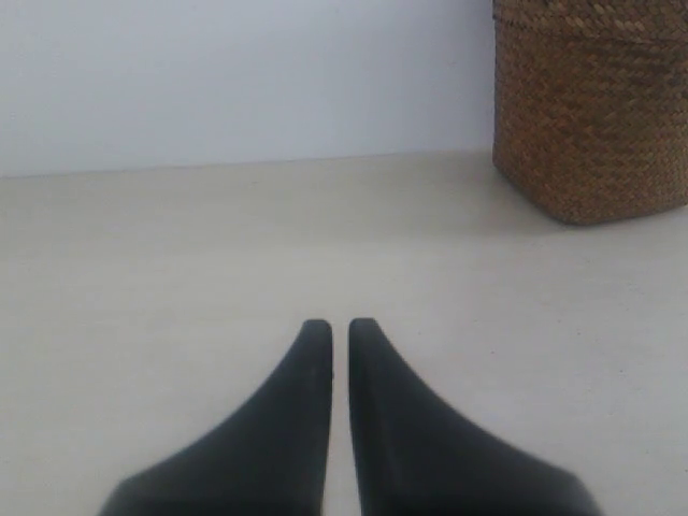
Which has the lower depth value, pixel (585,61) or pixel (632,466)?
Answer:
Pixel (632,466).
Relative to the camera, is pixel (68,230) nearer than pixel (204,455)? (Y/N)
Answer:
N
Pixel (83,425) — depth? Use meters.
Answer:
About 0.342 metres from the camera.
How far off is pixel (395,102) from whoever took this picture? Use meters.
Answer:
Roughly 0.655 metres from the viewpoint.
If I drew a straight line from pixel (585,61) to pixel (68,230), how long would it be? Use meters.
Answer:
roughly 0.517 metres
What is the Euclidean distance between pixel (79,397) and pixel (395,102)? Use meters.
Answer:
Roughly 0.469 metres.
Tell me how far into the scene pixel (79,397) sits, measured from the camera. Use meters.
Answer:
The camera is 0.362 metres from pixel (79,397).
